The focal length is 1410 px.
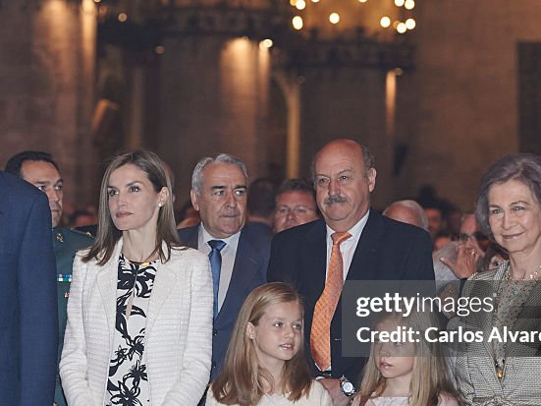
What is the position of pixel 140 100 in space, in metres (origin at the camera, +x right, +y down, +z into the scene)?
(-2.34, -1.84, 25.37)

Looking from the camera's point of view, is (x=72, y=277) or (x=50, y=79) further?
(x=50, y=79)

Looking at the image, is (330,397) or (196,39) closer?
(330,397)

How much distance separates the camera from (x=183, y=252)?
16.6ft

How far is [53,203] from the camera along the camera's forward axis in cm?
658

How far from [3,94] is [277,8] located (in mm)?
3813

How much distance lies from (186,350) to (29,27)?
10059mm

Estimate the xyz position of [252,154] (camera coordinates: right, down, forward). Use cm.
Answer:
(-22, -60, 1759)

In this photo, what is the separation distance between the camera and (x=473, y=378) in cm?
465

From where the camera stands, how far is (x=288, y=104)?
89.3 ft

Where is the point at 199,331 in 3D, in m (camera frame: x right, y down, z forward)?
(-0.25, 0.45, 4.96)

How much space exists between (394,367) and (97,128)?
1892 centimetres

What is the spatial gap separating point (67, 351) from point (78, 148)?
1030 cm

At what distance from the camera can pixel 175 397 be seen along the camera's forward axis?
15.8ft

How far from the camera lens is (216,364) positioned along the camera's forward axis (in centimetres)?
596

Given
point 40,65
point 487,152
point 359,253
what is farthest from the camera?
point 487,152

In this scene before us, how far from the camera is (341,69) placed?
66.5 feet

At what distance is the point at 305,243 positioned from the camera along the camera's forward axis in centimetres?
574

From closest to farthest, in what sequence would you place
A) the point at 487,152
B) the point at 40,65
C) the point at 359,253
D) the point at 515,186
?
the point at 515,186, the point at 359,253, the point at 40,65, the point at 487,152

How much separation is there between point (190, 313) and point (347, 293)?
0.85 m

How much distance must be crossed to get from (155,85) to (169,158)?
840 cm

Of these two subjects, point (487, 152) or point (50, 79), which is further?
point (487, 152)

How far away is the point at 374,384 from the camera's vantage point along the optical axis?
201 inches
